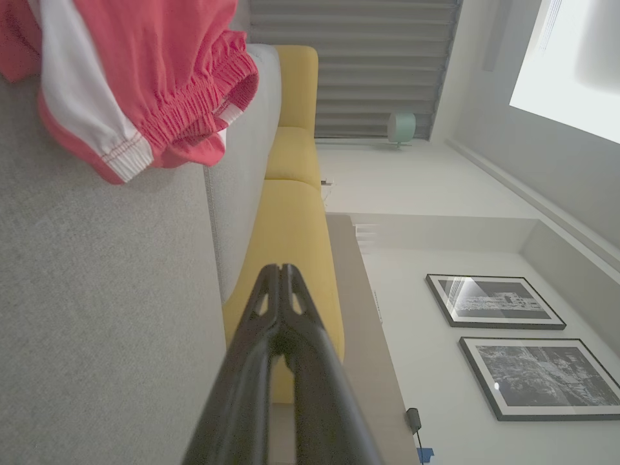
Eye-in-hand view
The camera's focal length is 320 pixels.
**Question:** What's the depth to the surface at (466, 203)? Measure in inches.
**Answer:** 95.1 in

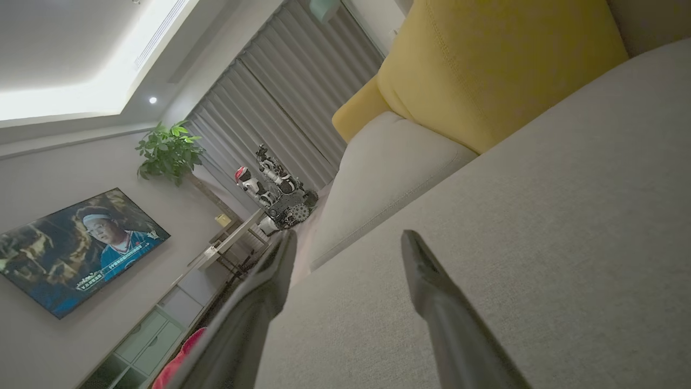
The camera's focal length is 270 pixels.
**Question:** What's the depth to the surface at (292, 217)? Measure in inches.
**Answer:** 122.5 in

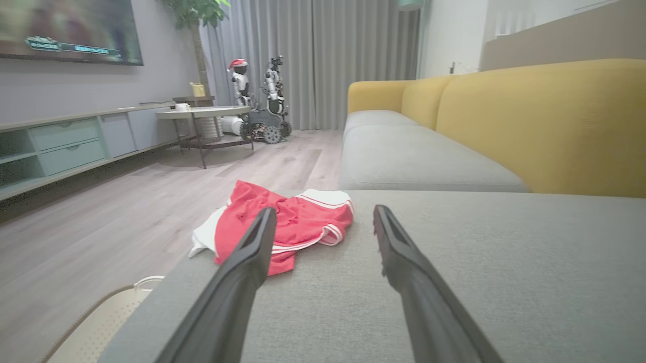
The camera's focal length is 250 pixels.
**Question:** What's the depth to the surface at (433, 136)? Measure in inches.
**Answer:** 48.2 in

